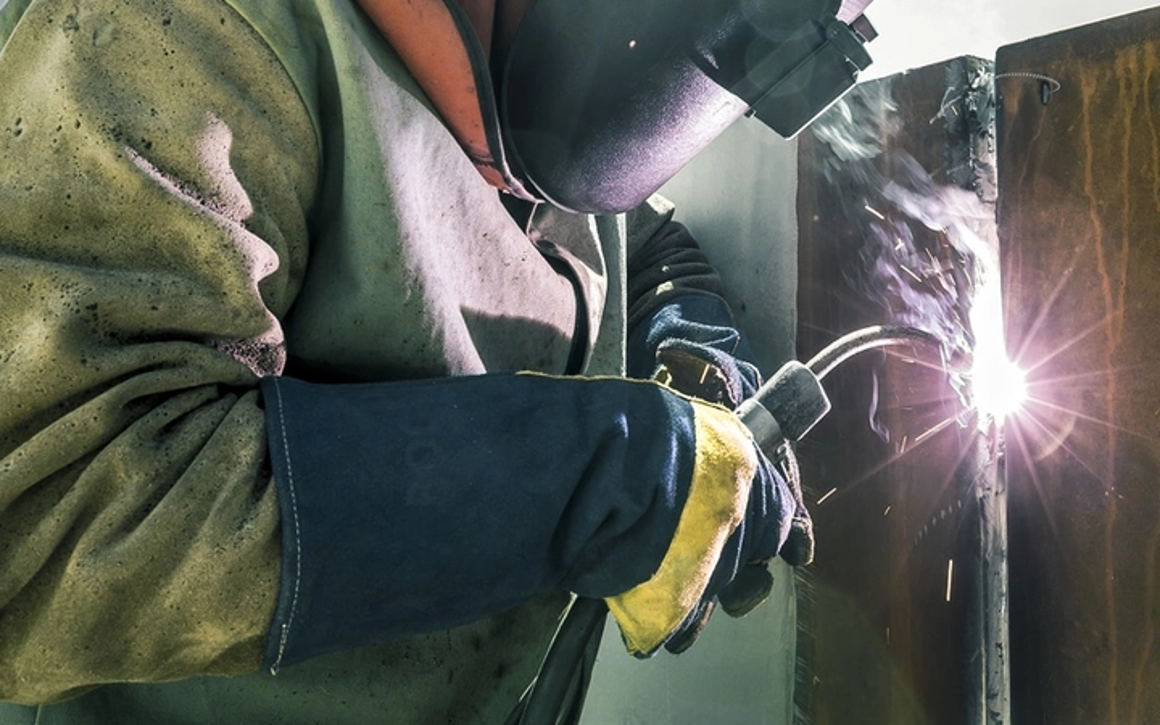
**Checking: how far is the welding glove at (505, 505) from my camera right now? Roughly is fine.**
About 72cm

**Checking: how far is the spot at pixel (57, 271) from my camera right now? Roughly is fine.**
About 66cm

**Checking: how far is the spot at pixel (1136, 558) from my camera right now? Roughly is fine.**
About 86cm

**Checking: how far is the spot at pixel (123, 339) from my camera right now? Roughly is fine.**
About 68cm

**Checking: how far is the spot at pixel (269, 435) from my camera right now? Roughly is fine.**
About 69cm

